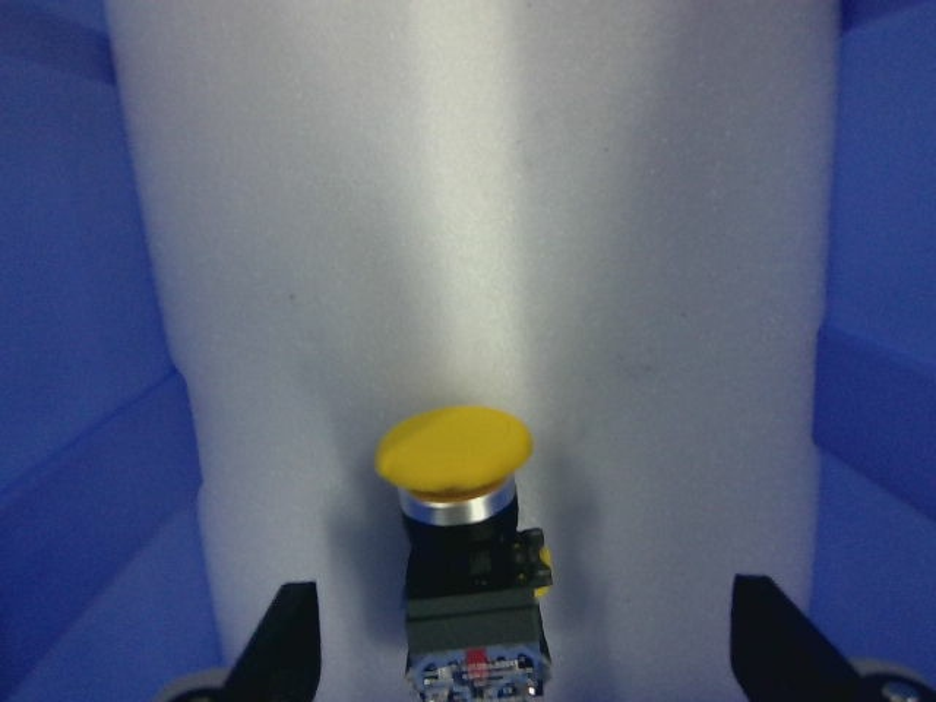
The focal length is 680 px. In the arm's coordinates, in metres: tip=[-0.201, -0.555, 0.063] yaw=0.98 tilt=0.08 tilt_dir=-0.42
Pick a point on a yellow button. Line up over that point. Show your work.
Yellow button: at (452, 446)
Where the gripper would land: (521, 591)
Error right in the picture ~ -0.016 m
Error up in the picture ~ 0.035 m
Picture right, in the arm's axes = (cos(yaw), sin(yaw)) = (cos(0.98), sin(0.98)) = (0.557, 0.830)
Picture up, in the arm's axes = (-sin(yaw), cos(yaw)) = (-0.830, 0.557)
Move = error right * picture right + error up * picture up = -0.016 * (0.557, 0.830) + 0.035 * (-0.830, 0.557) = (-0.038, 0.006) m
Goal = tip + move = (-0.201, -0.555) + (-0.038, 0.006) = (-0.239, -0.549) m
Length of the move = sqrt((-0.038)**2 + 0.006**2) = 0.038 m
Lined up before the move (within 0.02 m)? 0.038 >= 0.02, so no
